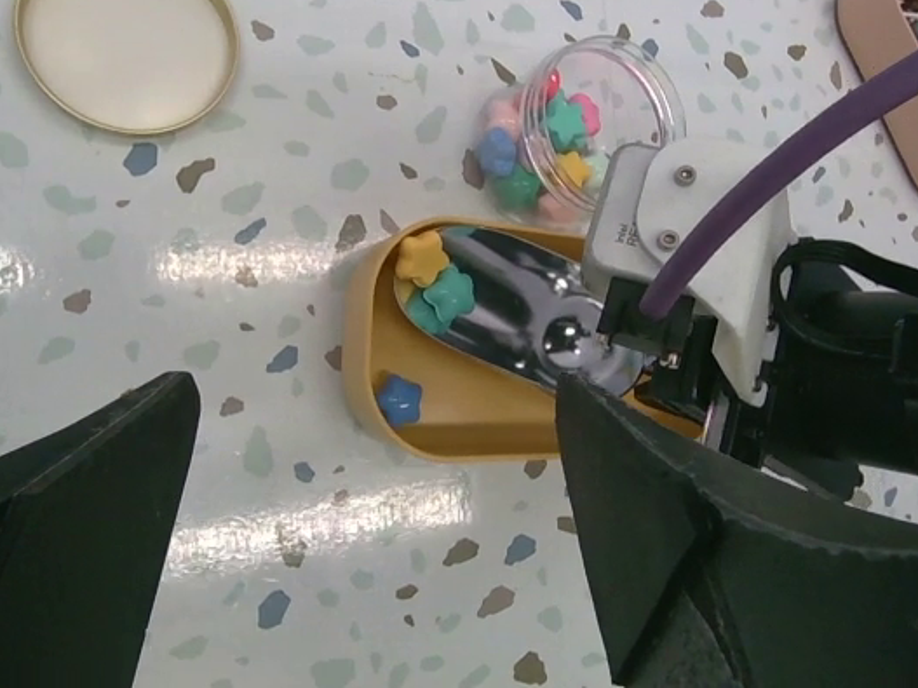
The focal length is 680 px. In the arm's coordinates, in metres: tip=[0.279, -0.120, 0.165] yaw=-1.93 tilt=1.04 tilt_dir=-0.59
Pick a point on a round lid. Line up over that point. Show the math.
Round lid: at (124, 26)
Where the gripper would land: (254, 384)
Offset right in the picture ≈ -0.061 m
Offset up in the picture ≈ 0.149 m
Picture right, in the arm's axes = (cos(yaw), sin(yaw)) = (cos(-1.93), sin(-1.93)) = (-0.352, -0.936)
Picture up, in the arm's axes = (-sin(yaw), cos(yaw)) = (0.936, -0.352)
Move = offset right · picture right + offset up · picture up = -0.061 · (-0.352, -0.936) + 0.149 · (0.936, -0.352) = (0.161, 0.005) m
Target = tip + move = (0.279, -0.120) + (0.161, 0.005) = (0.440, -0.115) m
Distance to move = √(0.161² + 0.005²) = 0.161 m
Lined up to begin with (within 0.02 m)? 0.161 ≥ 0.02, so no
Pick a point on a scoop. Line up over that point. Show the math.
Scoop: at (530, 326)
Where the gripper would land: (254, 384)
Offset right in the picture ≈ 0.112 m
Offset up in the picture ≈ 0.026 m
Picture right, in the arm's axes = (cos(yaw), sin(yaw)) = (cos(-1.93), sin(-1.93)) = (-0.352, -0.936)
Picture up, in the arm's axes = (-sin(yaw), cos(yaw)) = (0.936, -0.352)
Move = offset right · picture right + offset up · picture up = 0.112 · (-0.352, -0.936) + 0.026 · (0.936, -0.352) = (-0.015, -0.114) m
Target = tip + move = (0.279, -0.120) + (-0.015, -0.114) = (0.264, -0.234) m
Distance to move = √((-0.015)² + (-0.114)²) = 0.115 m
Lined up to begin with (within 0.02 m)? 0.115 ≥ 0.02, so no
